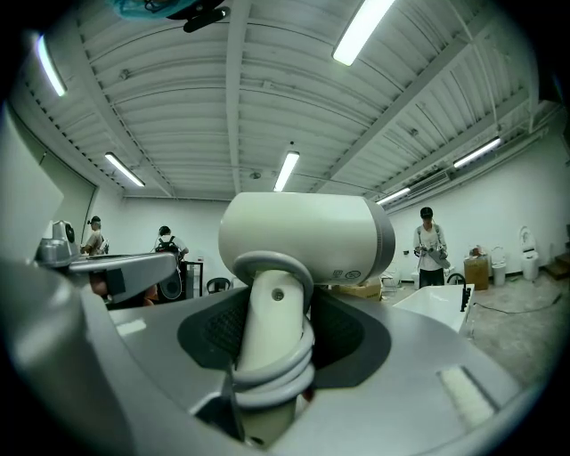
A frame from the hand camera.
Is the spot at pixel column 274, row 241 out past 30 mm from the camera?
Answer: yep
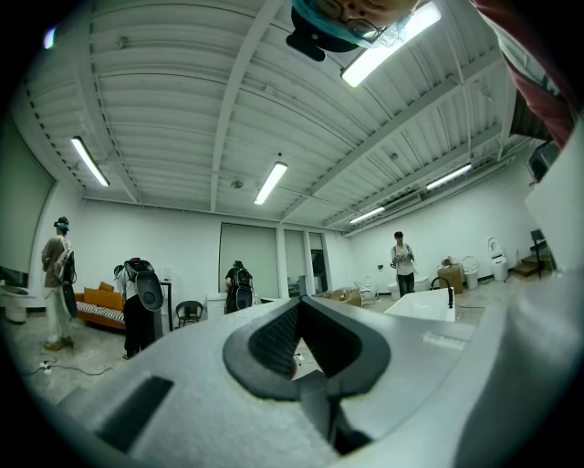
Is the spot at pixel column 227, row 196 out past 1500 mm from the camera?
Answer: yep
